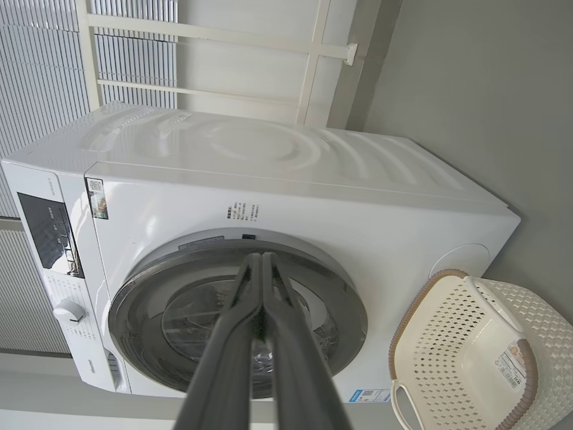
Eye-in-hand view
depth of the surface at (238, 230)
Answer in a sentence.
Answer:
The camera sees the surface at (238, 230) at a depth of 45.8 cm.
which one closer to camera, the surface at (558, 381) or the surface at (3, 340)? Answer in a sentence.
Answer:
Measured from the camera, the closer of the surface at (558, 381) and the surface at (3, 340) is the surface at (558, 381).
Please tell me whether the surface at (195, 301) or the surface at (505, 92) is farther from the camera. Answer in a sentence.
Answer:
Seen from the camera, of the surface at (195, 301) and the surface at (505, 92) the further one is the surface at (505, 92).
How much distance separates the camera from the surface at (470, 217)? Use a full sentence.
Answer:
The distance from the camera to the surface at (470, 217) comes out to 51.4 cm.
